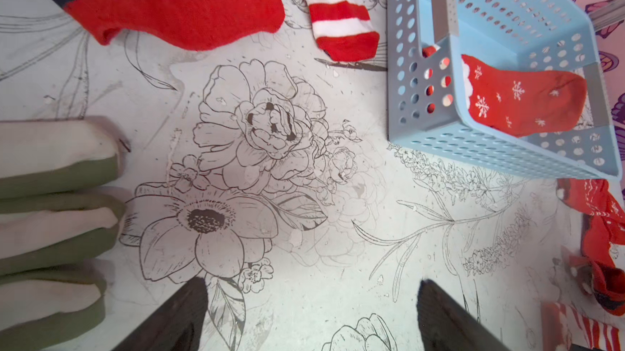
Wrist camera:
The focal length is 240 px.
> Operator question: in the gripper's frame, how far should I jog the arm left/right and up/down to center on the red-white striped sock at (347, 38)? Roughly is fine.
right: 3 cm / up: 8 cm
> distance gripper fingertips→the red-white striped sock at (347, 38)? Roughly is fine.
~21 cm
